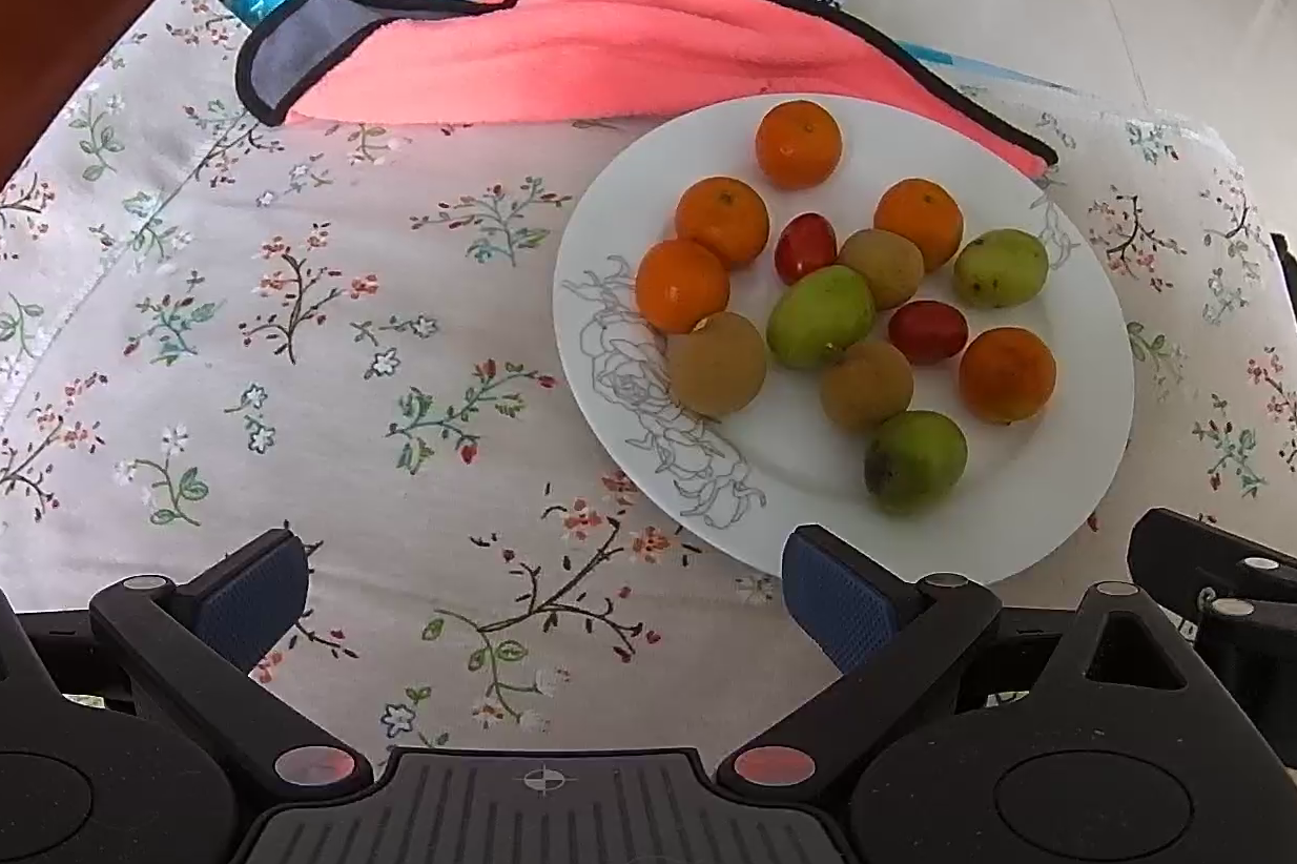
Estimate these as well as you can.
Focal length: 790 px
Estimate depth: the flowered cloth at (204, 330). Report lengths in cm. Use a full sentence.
From the viewpoint of this photo, the flowered cloth at (204, 330) is 27.2 cm away.
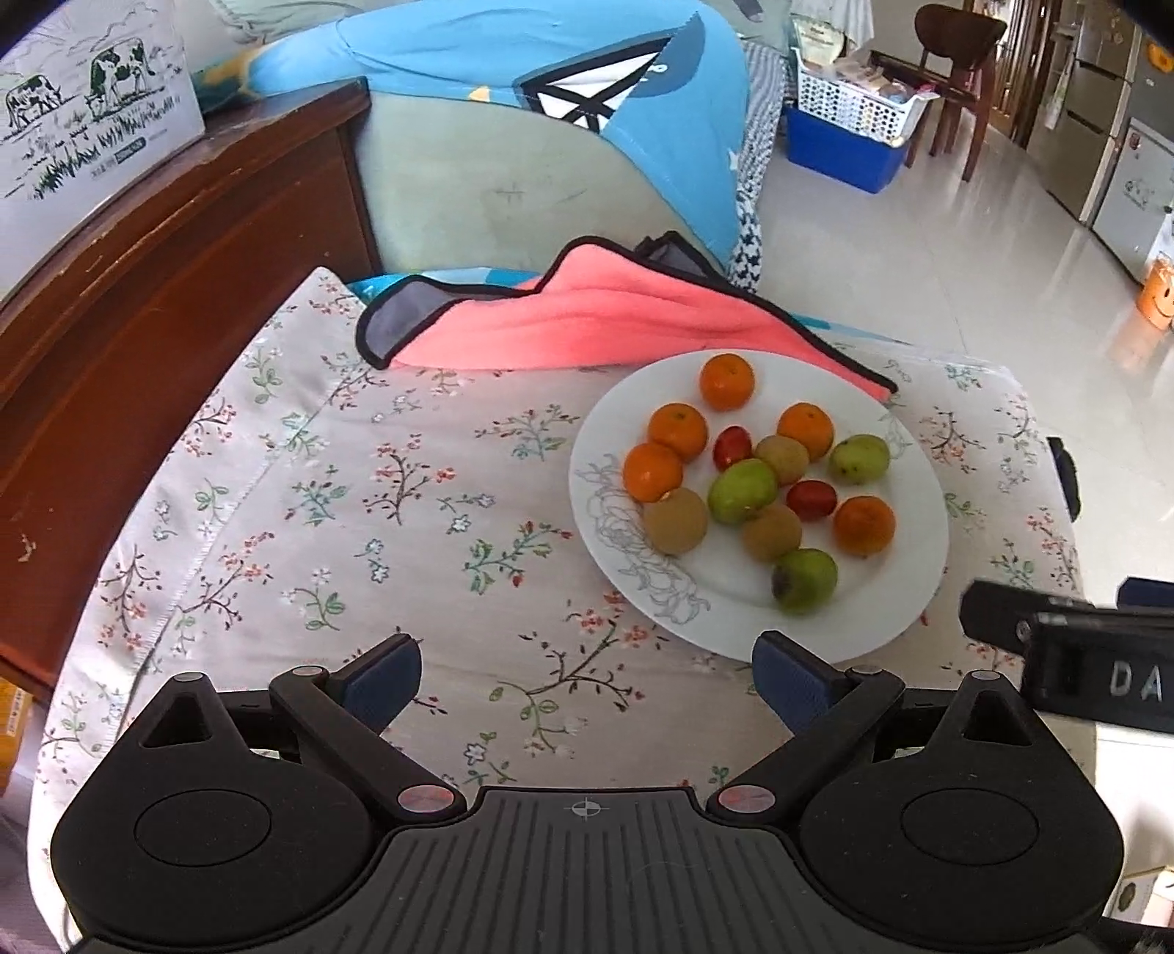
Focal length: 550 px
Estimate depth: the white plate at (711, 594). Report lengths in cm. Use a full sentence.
From the viewpoint of this photo, the white plate at (711, 594) is 24.1 cm away.
